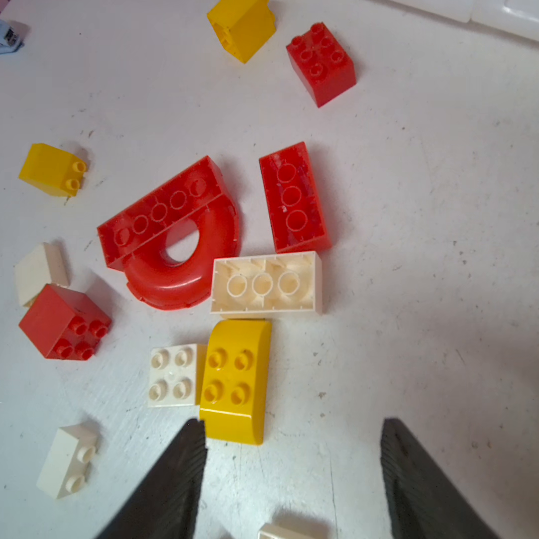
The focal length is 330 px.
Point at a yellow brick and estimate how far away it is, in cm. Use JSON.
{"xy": [238, 346], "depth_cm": 19.3}
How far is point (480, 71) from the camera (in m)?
0.220
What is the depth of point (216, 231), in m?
0.227
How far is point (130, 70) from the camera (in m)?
0.335
